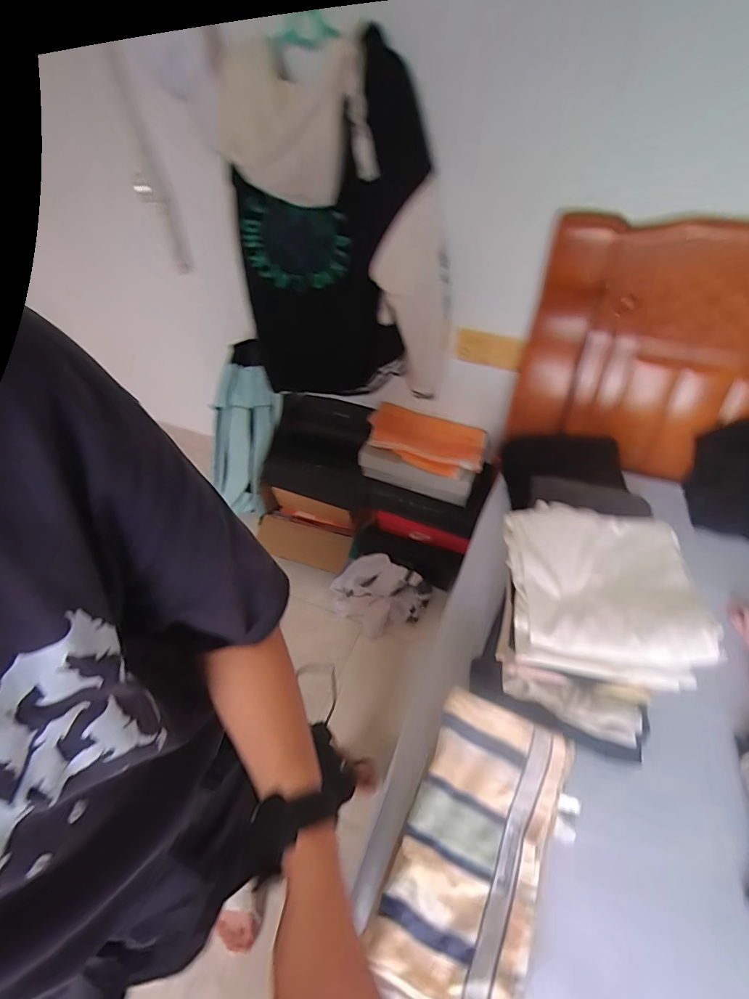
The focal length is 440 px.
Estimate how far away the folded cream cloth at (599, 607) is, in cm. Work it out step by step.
Opposite edges: (513, 631), (722, 631)
Actual size ~ 30.6 cm
Size in the image = 722 - 513 = 209 px
Depth = focal length * actual size / size in the image = 440 * 30.6 / 209 = 64.4 cm
